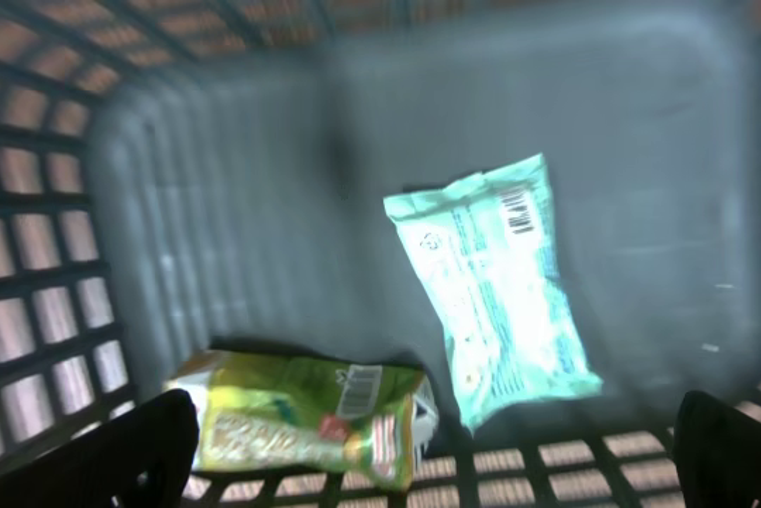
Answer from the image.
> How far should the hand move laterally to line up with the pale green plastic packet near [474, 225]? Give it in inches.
right by 1.0
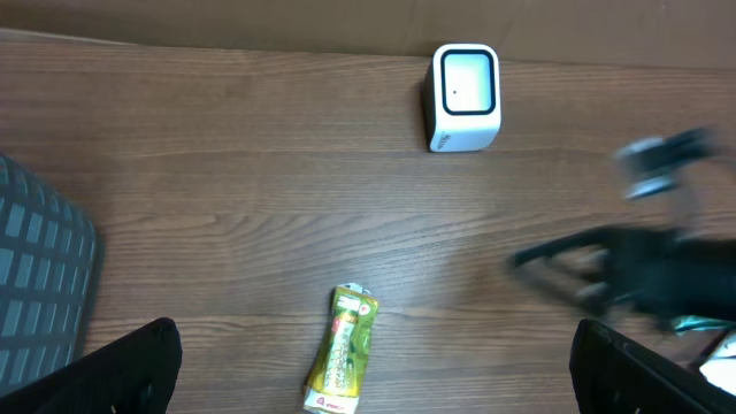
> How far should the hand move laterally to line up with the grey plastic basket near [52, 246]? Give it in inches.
left by 11.2
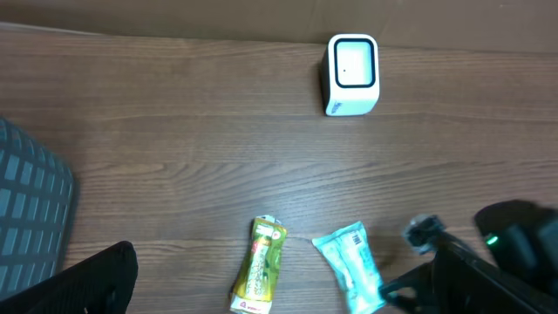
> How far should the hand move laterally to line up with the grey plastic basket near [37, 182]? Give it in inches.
left by 11.2
